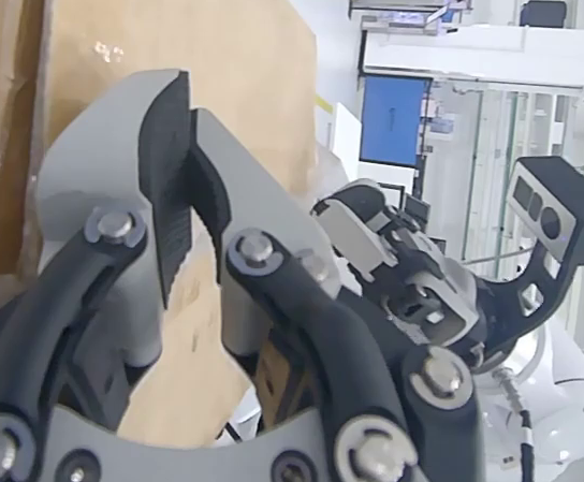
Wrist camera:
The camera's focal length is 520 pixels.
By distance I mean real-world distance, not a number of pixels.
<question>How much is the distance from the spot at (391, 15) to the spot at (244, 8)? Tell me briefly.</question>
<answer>About 6.132 m, straight-line.</answer>
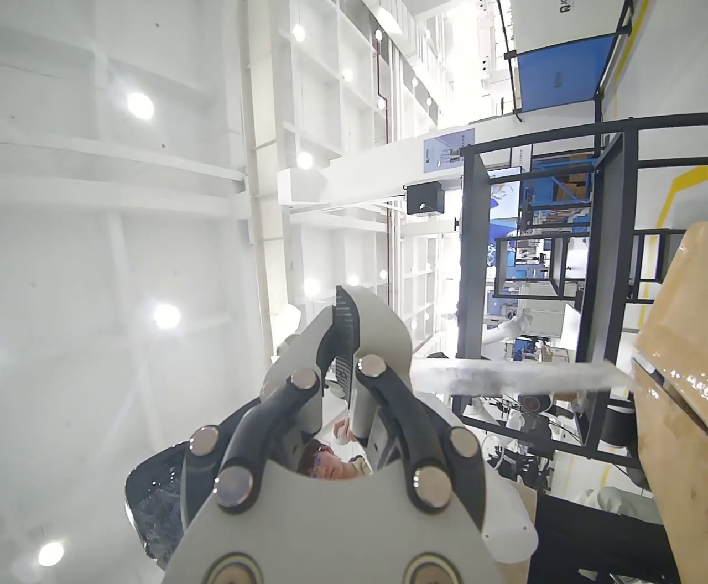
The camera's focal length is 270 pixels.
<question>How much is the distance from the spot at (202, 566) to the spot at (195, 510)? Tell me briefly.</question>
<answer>About 0.015 m, straight-line.</answer>
